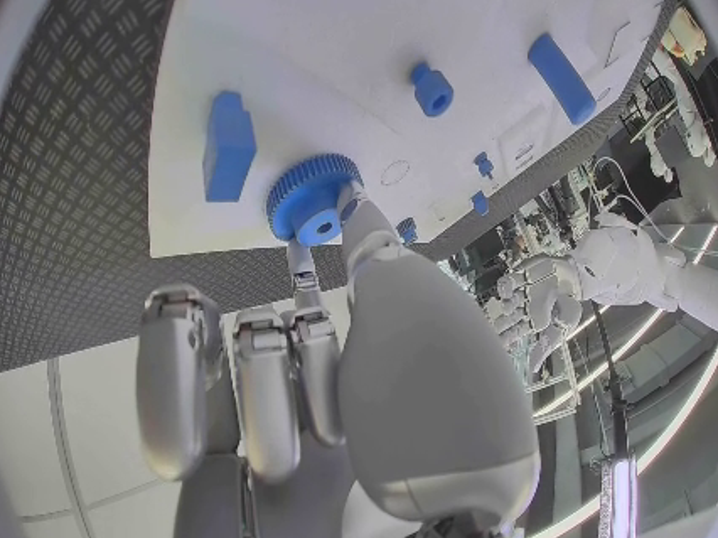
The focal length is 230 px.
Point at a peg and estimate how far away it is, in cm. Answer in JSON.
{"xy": [428, 90], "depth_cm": 6.9}
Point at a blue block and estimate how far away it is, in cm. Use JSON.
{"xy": [228, 144], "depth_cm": 5.3}
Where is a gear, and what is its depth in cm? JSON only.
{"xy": [316, 198], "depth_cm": 11.6}
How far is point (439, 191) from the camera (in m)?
0.223
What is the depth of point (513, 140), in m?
0.172
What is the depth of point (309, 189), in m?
0.110
